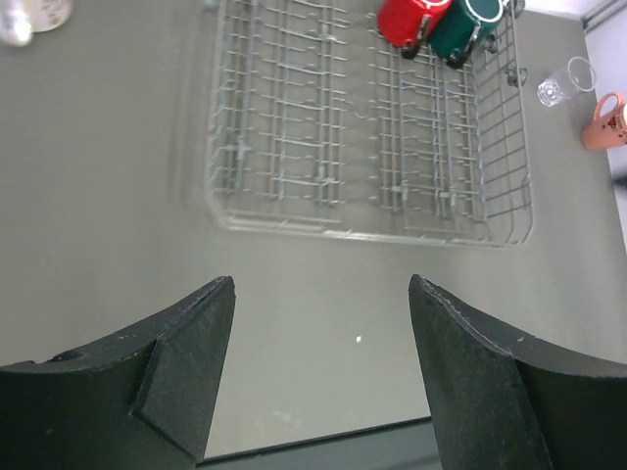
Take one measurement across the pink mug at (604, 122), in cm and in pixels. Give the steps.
Real span ≈ 10.0 cm
Edges: (604, 97), (604, 149)
Span in the image = 149 − 97 = 52 px
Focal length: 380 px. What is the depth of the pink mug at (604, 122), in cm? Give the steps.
Distance = focal length × real span ÷ span in the image = 380 × 10.0 ÷ 52 = 73.1 cm
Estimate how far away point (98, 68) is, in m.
0.49
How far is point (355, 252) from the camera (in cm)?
55.1
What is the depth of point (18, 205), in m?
0.44
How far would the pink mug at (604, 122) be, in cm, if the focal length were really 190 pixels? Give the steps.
Distance = focal length × real span ÷ span in the image = 190 × 10.0 ÷ 52 = 36.5 cm
